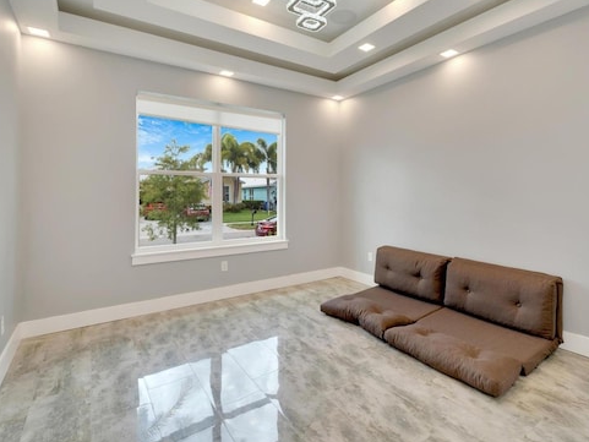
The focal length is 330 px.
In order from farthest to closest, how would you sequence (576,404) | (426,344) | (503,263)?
(503,263) > (426,344) > (576,404)

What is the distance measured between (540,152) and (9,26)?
14.9 ft

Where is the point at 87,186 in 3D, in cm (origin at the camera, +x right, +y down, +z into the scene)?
(-208, -36, 356)

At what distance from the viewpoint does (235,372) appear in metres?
2.58

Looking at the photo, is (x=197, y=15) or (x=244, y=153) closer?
(x=197, y=15)

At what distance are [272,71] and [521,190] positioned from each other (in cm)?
322

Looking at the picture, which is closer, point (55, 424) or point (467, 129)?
point (55, 424)

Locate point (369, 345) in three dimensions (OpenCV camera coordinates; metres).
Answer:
(0.69, 1.12, 2.93)

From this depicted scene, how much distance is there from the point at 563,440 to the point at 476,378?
518 millimetres

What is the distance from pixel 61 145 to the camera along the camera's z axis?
3435mm

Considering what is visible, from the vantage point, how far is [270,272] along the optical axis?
15.5 feet

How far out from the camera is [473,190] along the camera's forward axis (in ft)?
11.0

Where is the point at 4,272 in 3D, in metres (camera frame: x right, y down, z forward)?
(-2.20, 0.39, 2.78)

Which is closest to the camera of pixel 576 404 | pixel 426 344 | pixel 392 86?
pixel 576 404

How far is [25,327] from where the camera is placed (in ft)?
11.0

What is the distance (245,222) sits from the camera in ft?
15.5

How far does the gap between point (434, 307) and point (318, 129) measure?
10.0 feet

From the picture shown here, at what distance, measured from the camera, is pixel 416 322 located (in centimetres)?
305

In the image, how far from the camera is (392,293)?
3.88 meters

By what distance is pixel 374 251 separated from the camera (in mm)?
4651

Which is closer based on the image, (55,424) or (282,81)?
(55,424)

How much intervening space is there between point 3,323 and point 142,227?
1503 mm

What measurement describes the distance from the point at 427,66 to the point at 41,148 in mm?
4160
